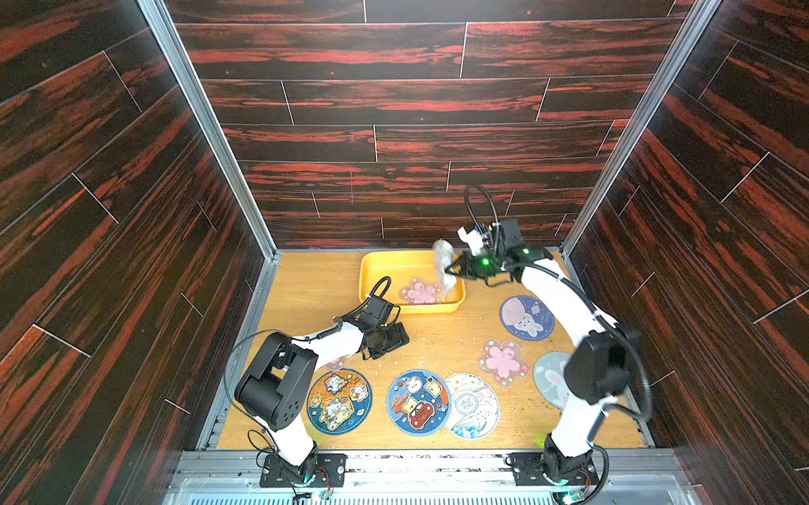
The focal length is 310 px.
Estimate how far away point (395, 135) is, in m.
0.88
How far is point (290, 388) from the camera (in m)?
0.47
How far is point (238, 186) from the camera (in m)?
0.99
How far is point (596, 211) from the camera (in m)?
1.08
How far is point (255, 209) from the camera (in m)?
1.09
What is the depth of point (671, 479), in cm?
74.0
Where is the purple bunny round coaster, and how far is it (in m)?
(520, 320), 1.007 m
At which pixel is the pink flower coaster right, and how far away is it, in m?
(504, 361), 0.928 m
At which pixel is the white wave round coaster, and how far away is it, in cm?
(475, 403), 85.2 cm
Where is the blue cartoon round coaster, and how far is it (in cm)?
(418, 402), 85.2 cm
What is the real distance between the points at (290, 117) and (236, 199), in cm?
35.0
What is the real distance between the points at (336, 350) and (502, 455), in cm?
52.1
